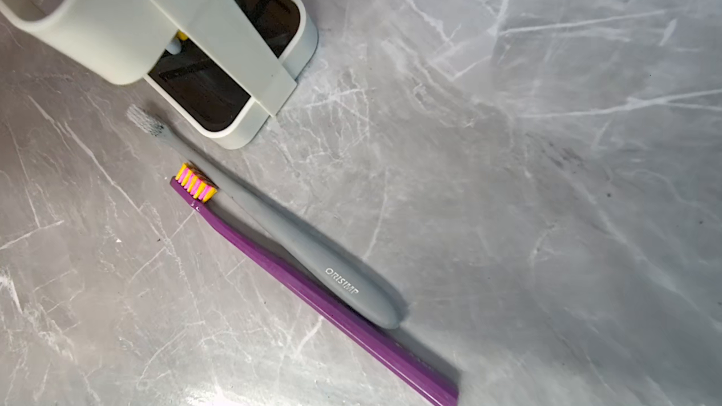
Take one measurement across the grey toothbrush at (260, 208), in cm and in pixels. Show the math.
Actual size ≈ 17.6 cm
Endpoints: (154, 118), (397, 325)
Size in the image = √((397 - 154)² + (325 - 118)²) = 319 px
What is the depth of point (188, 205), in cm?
22.2
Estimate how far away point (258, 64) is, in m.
0.17
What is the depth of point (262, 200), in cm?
20.6
